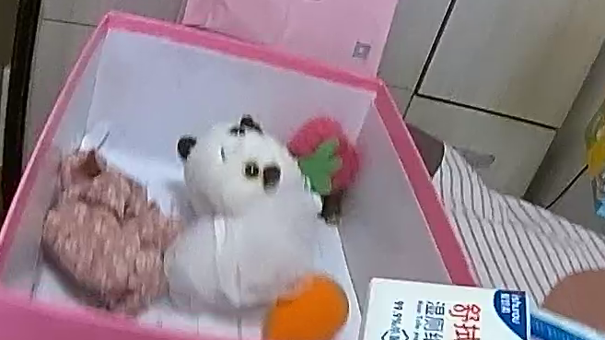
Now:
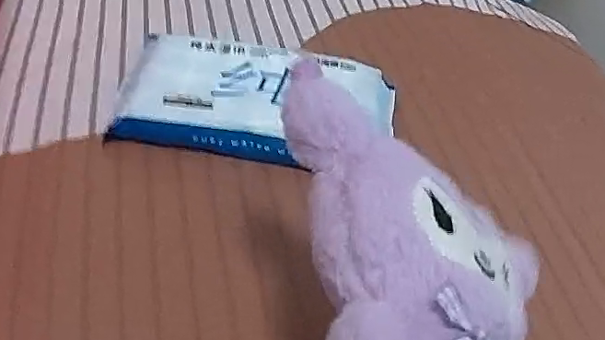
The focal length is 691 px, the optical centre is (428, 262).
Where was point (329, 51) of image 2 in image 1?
[564, 306]
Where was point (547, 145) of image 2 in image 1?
out of view
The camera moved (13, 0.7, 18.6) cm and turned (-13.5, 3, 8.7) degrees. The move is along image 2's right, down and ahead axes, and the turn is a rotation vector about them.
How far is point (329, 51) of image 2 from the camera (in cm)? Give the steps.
Same point in image 1: (564, 306)
Lens distortion: too large to triangulate
Depth by eye ≈ 36.3 cm
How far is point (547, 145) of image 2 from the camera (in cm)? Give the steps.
Same point in image 1: out of view, so can't triangulate
Depth by eye ≈ 36.6 cm
